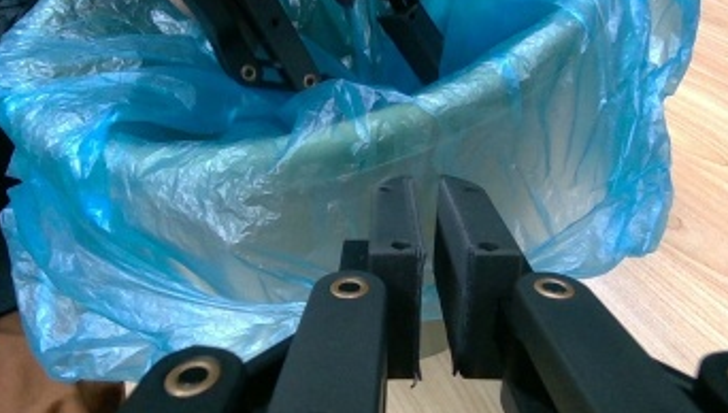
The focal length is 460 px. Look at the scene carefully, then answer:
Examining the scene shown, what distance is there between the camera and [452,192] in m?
0.10

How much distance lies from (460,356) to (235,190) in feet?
0.17

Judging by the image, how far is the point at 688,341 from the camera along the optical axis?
241 millimetres

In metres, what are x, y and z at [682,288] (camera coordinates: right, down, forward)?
(0.183, 0.047, 0.259)

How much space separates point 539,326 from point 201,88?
5.94 inches

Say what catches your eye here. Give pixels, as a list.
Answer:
- round bin (503,77)

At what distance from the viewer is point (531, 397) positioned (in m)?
0.07

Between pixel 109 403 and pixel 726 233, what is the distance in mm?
409

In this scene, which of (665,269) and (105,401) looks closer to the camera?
(665,269)

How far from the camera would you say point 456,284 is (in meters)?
0.08

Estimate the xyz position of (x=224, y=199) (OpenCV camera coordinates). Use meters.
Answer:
(-0.028, -0.002, 0.094)

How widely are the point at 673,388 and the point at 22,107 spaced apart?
0.16 m

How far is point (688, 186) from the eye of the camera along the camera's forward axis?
11.72 inches

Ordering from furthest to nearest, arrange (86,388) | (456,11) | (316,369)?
(86,388) → (456,11) → (316,369)

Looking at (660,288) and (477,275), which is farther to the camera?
(660,288)

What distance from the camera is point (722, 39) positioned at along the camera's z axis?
37.6 cm

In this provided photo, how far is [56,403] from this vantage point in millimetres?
299

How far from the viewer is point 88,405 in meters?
0.31
